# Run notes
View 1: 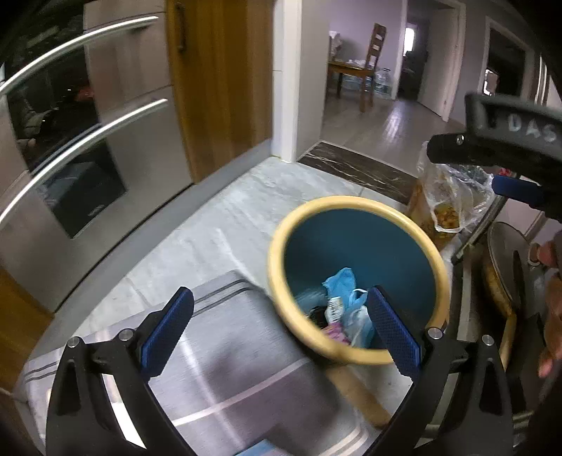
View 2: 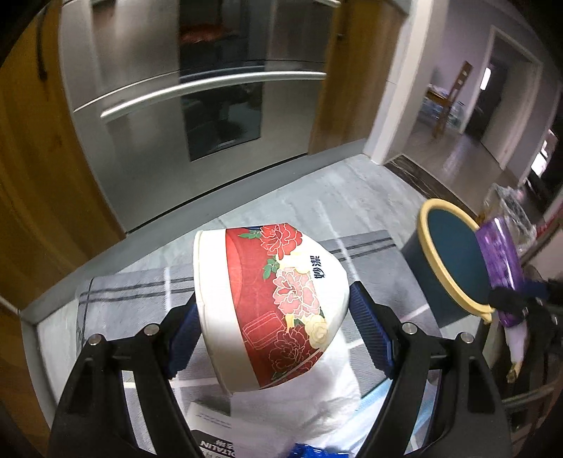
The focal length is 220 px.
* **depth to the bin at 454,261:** 39.8cm.
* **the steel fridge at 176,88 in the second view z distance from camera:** 26.2cm.
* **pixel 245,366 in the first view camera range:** 19.8cm.
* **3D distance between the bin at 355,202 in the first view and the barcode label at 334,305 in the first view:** 18.5cm.
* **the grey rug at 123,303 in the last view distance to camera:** 21.5cm.
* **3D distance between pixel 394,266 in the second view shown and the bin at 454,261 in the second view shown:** 27.6cm.
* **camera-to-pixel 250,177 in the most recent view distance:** 59.3cm.
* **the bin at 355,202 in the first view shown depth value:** 33.2cm.
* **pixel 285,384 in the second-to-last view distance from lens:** 18.5cm.
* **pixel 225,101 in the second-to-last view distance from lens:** 56.1cm.
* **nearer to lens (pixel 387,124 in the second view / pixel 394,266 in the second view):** Pixel 394,266 in the second view.
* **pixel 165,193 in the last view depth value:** 43.4cm.
